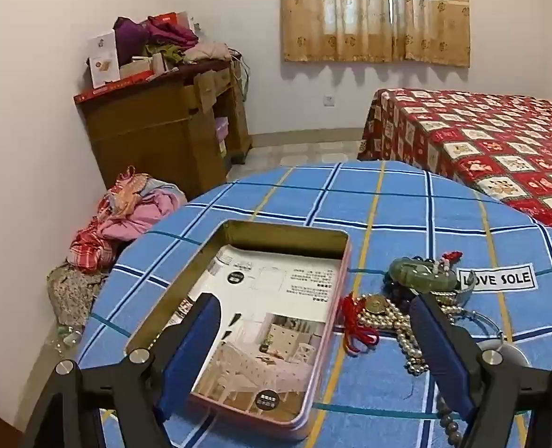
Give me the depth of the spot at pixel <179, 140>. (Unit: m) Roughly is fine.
1.2
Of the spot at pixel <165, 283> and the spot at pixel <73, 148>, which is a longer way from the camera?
spot at pixel <73, 148>
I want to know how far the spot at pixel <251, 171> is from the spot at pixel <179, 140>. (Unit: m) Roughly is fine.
0.9
